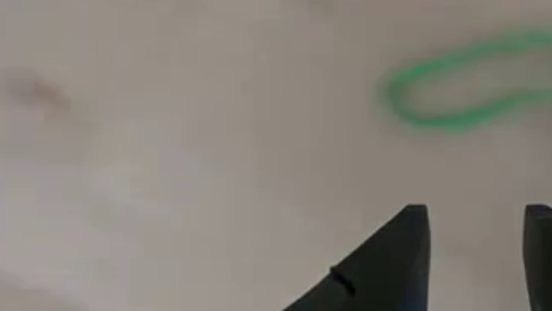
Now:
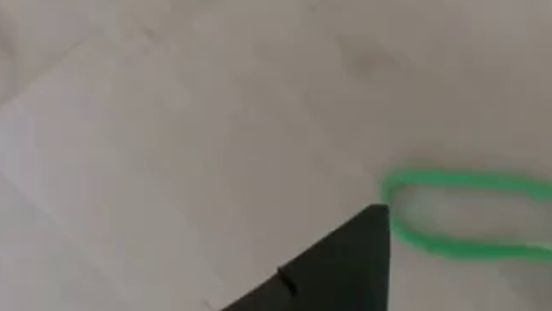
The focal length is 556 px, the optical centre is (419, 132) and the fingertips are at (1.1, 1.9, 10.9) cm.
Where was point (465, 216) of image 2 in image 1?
[459, 90]
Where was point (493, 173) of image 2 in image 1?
[467, 47]
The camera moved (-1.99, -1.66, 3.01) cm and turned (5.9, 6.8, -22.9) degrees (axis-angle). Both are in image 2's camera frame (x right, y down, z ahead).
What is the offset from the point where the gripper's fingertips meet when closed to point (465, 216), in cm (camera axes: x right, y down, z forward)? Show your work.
Match in image 1: (459, 90)
Lens distortion: small
With the camera's turn undone = (459, 90) rotated by (-5.9, -6.8, 22.9) degrees = (396, 152)
Parallax in x = 396 - 465 = -69 px
Pixels from centre = 396 - 419 = -23 px
Depth = (focal length · move right - pixels from centre · move ahead) / parallax = (556 · (-1.99) - (-23) · 3.01) / (-69) = (-1106.44 - (-69.23)) / (-69) = -1037.21 / (-69) = 15.0 cm
Right of the camera = (x - centre x) · depth / focal length = (465 - 419) · 15.0 / 556 = 1.2 cm
Down from the camera = (y - centre y) · depth / focal length = (216 - 132) · 15.0 / 556 = 2.3 cm
Offset = (right, down, depth) - fingertips = (1.2, 2.3, 15.0) - (1.1, 1.9, 10.9) = (0.1, 0.4, 4.1) cm
Would closing now pinch that exact spot? no
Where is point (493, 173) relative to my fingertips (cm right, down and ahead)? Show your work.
Match in image 1: (467, 47)
Lens distortion: small
With the camera's turn undone = (467, 47) rotated by (-5.9, -6.8, 22.9) degrees = (420, 116)
Parallax in x = 420 - 493 = -73 px
Pixels from centre = 420 - 419 = 1 px
Depth = (focal length · move right - pixels from centre · move ahead) / parallax = (556 · (-1.99) - 1 · 3.01) / (-73) = (-1106.44 - 3.01) / (-73) = -1109.45 / (-73) = 15.2 cm
Right of the camera = (x - centre x) · depth / focal length = (493 - 419) · 15.2 / 556 = 2.0 cm
Down from the camera = (y - centre y) · depth / focal length = (173 - 132) · 15.2 / 556 = 1.1 cm
Offset = (right, down, depth) - fingertips = (2.0, 1.1, 15.2) - (1.1, 1.9, 10.9) = (0.9, -0.8, 4.3) cm
Would closing now pinch that exact spot? no
